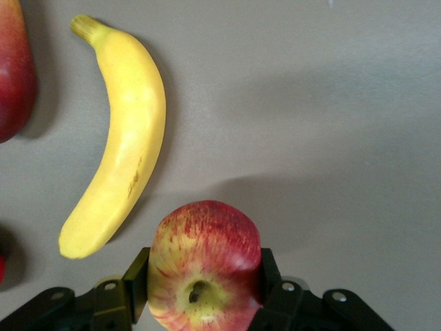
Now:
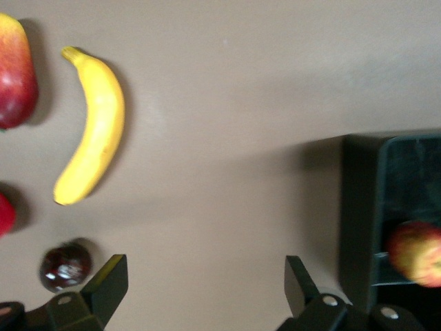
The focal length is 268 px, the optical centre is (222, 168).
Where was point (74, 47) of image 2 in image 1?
[90, 17]
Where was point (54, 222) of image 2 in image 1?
[59, 278]
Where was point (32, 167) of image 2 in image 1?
[28, 199]
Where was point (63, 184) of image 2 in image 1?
[71, 230]
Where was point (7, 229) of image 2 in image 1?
out of view
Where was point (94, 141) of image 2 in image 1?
[119, 162]
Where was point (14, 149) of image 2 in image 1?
[3, 174]
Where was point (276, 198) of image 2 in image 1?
[397, 249]
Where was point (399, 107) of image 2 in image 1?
out of view
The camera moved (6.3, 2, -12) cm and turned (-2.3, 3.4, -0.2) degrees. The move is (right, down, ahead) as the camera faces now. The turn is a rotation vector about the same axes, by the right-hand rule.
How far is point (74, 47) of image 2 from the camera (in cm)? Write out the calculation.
In image 1: (90, 17)
Lens distortion: small
Without the rotation = (90, 17) rotated by (2.3, -3.4, 0.2) degrees = (67, -3)
Parallax in y = -3 - 47 = -50 px
Pixels from centre = -3 - 168 = -171 px
Depth = (focal length × move down - pixels from centre × move ahead) / parallax = (268 × 2 - (-171) × (-12)) / (-50) = (536 - 2052) / (-50) = -1516 / (-50) = 30.3 cm
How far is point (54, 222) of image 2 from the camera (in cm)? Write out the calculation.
In image 1: (59, 278)
Lens distortion: small
Without the rotation = (59, 278) rotated by (2.3, -3.4, 0.2) degrees = (39, 269)
Parallax in y = 269 - 222 = 47 px
Pixels from centre = 269 - 168 = 101 px
Depth = (focal length × move down - pixels from centre × move ahead) / parallax = (268 × 2 - 101 × (-12)) / 47 = (536 - (-1212)) / 47 = 1748 / 47 = 37.2 cm
